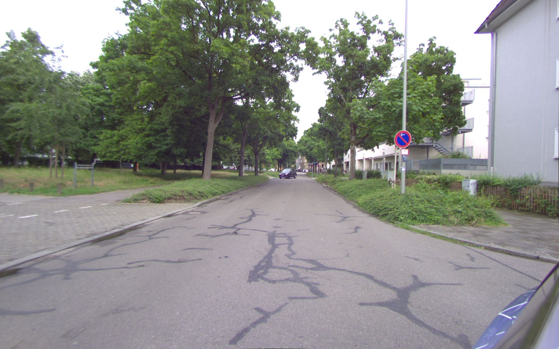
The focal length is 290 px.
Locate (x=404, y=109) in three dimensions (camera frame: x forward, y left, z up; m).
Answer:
(12.28, -5.47, 2.53)

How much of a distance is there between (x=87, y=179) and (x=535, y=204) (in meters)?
21.8

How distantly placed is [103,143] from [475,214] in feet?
78.2

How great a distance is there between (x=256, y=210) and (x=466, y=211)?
21.3 feet

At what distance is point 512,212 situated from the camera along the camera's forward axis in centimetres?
1029

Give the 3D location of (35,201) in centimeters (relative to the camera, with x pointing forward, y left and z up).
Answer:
(1048, 873, -105)

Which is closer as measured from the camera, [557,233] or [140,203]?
[557,233]

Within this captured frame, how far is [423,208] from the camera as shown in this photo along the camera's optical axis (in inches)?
339

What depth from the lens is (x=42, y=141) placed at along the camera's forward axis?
15.5m

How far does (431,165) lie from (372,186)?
14.1 m

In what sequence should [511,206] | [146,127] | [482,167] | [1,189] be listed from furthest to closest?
[482,167], [146,127], [1,189], [511,206]

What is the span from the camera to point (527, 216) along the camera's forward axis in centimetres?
939

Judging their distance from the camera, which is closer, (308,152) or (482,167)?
(482,167)

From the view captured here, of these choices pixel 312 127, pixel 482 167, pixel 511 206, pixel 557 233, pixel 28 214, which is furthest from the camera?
pixel 312 127

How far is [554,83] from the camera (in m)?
13.3

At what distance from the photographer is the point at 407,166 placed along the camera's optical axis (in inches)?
1259

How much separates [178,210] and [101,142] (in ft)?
52.6

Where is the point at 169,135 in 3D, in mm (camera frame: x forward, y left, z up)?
(23234, 8538, 2717)

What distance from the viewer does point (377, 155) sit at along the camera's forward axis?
4424cm

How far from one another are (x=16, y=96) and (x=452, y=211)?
30610 mm

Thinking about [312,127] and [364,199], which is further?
[312,127]

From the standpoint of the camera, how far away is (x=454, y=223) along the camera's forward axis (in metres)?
7.99

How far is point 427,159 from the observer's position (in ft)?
89.4
